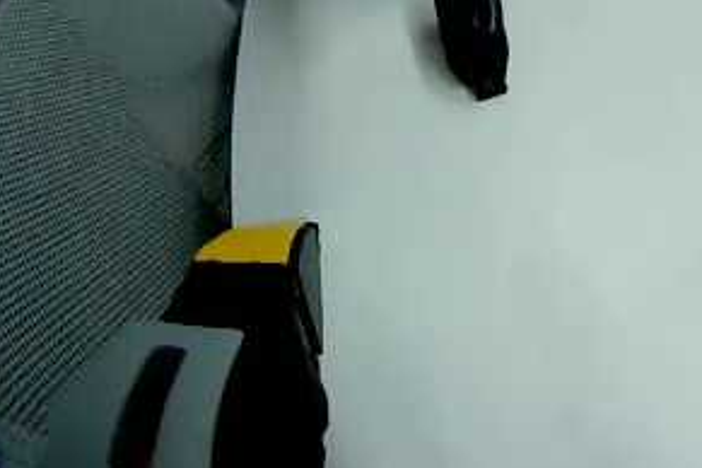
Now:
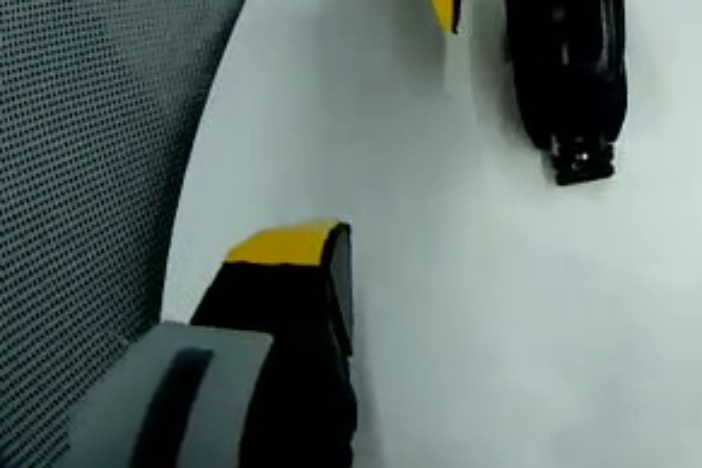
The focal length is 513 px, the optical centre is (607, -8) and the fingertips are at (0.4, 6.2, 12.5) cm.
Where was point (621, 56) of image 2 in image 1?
[503, 25]
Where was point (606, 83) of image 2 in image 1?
[497, 39]
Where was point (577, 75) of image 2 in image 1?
[483, 35]
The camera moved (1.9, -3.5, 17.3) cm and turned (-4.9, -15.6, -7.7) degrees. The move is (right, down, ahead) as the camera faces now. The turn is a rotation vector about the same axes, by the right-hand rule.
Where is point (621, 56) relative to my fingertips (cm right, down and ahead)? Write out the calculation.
Same point in image 1: (503, 25)
Lens distortion: small
Corrected for the turn = (503, 25) rotated by (4.9, 15.6, 7.7) degrees = (643, -24)
Shift in y = -24 - 56 = -80 px
Pixels from centre = -24 - (-8) = -16 px
Depth = (focal length * move down - pixels from centre * move ahead) / shift = (513 * (-3.5) - (-16) * 17.3) / (-80) = (-1795.5 - (-276.8)) / (-80) = -1518.7 / (-80) = 19.0 cm
Right of the camera = (x - centre x) * depth / focal length = (621 - 607) * 19.0 / 513 = 0.5 cm
Down from the camera = (y - centre y) * depth / focal length = (56 - (-8)) * 19.0 / 513 = 2.4 cm
From the fingertips = (right, down, depth) - fingertips = (0.5, 2.4, 19.0) - (0.4, 6.2, 12.5) = (0.1, -3.8, 6.5) cm
Is that point where the fingertips would close? no
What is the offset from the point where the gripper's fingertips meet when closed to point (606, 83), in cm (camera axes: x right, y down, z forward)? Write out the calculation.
Same point in image 1: (497, 39)
Lens distortion: small
Corrected for the turn = (497, 39) rotated by (4.9, 15.6, 7.7) degrees = (636, -11)
Shift in y = -11 - 83 = -94 px
Pixels from centre = -11 - (-8) = -3 px
Depth = (focal length * move down - pixels from centre * move ahead) / shift = (513 * (-3.5) - (-3) * 17.3) / (-94) = (-1795.5 - (-51.9)) / (-94) = -1743.6 / (-94) = 18.5 cm
Right of the camera = (x - centre x) * depth / focal length = (606 - 607) * 18.5 / 513 = 0.0 cm
Down from the camera = (y - centre y) * depth / focal length = (83 - (-8)) * 18.5 / 513 = 3.3 cm
From the fingertips = (right, down, depth) - fingertips = (0.0, 3.3, 18.5) - (0.4, 6.2, 12.5) = (-0.4, -2.9, 6.0) cm
Is that point where the fingertips would close? no
